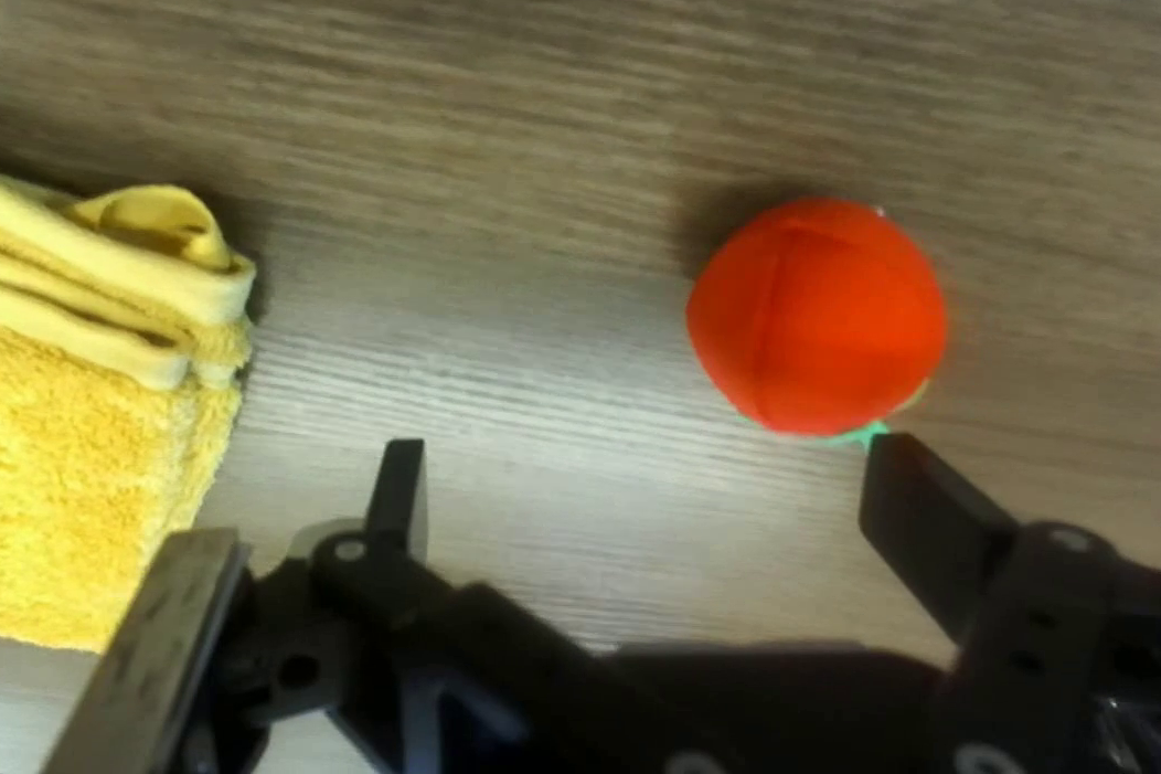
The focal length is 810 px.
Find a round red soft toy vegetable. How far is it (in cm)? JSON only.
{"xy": [817, 314], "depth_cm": 15.8}
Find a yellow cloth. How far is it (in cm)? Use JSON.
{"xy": [32, 330], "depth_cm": 18.9}
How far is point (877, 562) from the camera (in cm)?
26.2
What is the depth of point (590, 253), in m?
0.190
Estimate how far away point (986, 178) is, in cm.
17.4
